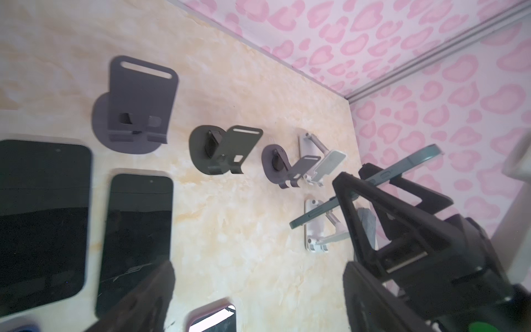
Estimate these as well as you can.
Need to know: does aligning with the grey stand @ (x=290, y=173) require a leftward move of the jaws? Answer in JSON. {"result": false}
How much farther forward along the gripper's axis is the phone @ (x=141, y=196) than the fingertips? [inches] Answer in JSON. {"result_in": 5.3}
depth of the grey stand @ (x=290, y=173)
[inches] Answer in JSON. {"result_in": 14.1}
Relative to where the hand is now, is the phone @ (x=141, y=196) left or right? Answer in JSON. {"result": "left"}
